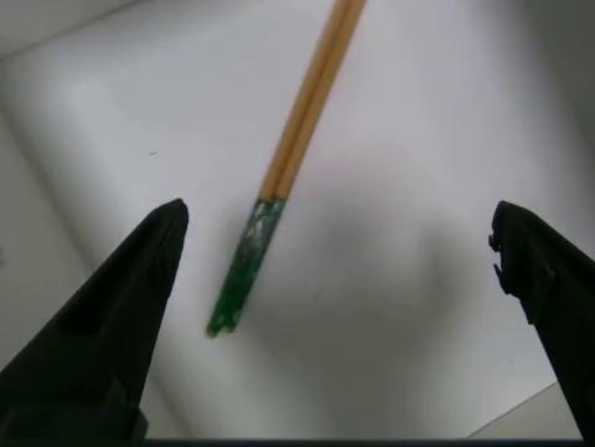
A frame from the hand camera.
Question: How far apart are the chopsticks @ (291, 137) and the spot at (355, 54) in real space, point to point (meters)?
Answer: 0.06m

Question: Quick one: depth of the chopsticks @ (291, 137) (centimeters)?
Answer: 22cm

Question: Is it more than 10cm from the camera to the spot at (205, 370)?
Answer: yep

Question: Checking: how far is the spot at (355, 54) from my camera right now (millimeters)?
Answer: 222mm

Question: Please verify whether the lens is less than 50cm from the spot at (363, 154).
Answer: yep

